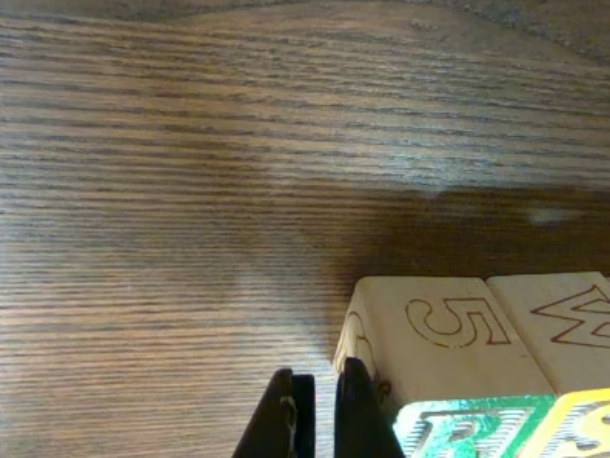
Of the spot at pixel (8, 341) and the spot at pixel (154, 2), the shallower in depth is the spot at pixel (154, 2).
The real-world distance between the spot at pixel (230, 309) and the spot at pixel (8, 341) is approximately 4.5 cm.
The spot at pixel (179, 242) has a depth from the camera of 9.3 cm.
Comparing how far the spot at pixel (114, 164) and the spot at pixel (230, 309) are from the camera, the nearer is the spot at pixel (114, 164).
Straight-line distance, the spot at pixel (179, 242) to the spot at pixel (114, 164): 1.9 cm.
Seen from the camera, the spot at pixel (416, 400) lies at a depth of 8.4 cm.
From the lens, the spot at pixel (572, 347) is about 9.6 cm away.
